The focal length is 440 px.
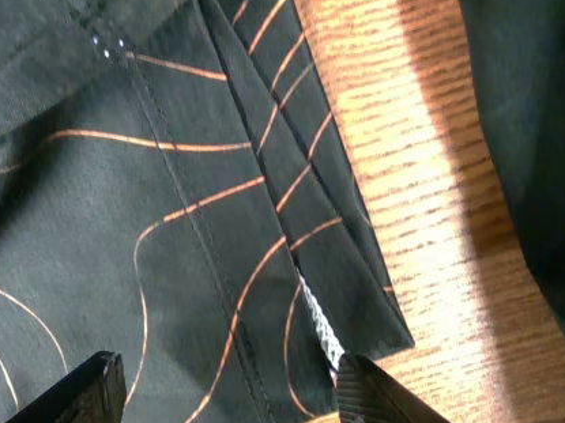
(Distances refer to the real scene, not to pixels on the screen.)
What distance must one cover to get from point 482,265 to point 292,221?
0.051m

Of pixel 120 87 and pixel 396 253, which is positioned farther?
pixel 396 253

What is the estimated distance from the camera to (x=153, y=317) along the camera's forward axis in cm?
10.6

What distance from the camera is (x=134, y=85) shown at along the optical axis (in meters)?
0.093

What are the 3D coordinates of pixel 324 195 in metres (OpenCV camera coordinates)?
(0.010, -0.004, 0.107)

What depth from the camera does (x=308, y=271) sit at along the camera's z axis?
11.0 cm

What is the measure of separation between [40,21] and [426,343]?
0.121 metres

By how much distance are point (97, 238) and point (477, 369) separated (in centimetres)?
10.5

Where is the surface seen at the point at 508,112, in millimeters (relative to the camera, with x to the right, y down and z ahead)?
(46, -20, 95)

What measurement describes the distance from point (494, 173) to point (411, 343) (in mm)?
48

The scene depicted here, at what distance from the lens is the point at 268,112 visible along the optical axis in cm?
9.8

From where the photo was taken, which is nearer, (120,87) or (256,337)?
(120,87)

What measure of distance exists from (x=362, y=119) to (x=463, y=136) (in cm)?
2.4

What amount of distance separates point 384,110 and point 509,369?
0.259 ft

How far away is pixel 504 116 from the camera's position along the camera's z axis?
96 millimetres

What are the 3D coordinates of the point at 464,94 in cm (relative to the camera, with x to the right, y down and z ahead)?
(4.1, -2.7, 10.6)

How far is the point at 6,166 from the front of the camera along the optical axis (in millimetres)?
93

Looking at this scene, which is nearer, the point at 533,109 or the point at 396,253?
the point at 533,109

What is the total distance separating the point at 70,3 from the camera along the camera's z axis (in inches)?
3.37

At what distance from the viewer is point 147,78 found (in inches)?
3.67

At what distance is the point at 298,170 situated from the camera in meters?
0.104
